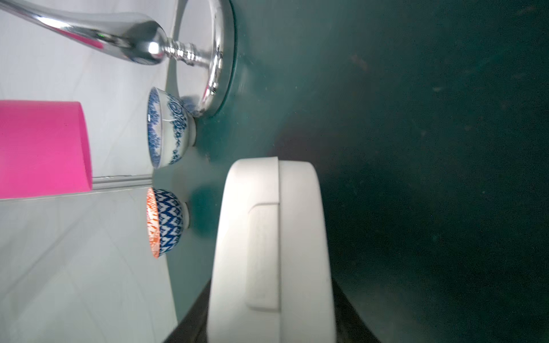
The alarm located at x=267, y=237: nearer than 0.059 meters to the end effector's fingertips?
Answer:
Yes.
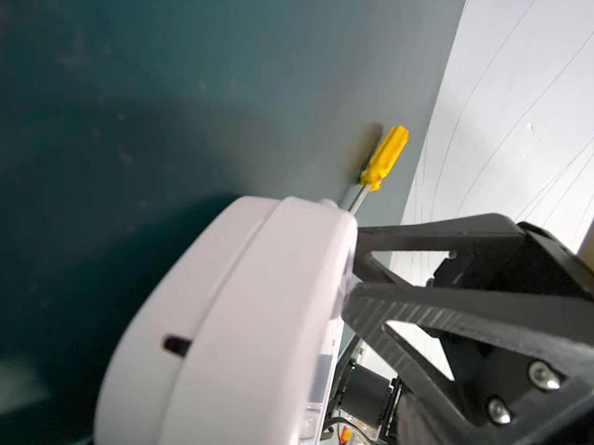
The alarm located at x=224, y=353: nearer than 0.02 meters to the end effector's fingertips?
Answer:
No.
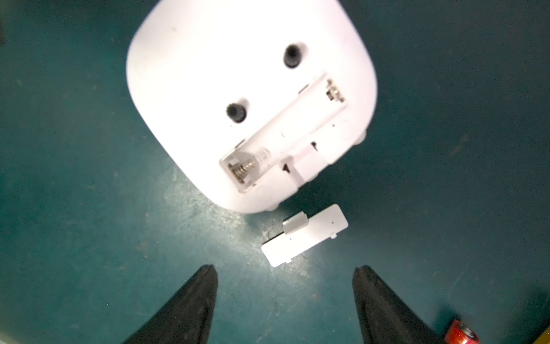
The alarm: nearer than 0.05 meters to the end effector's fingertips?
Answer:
No.
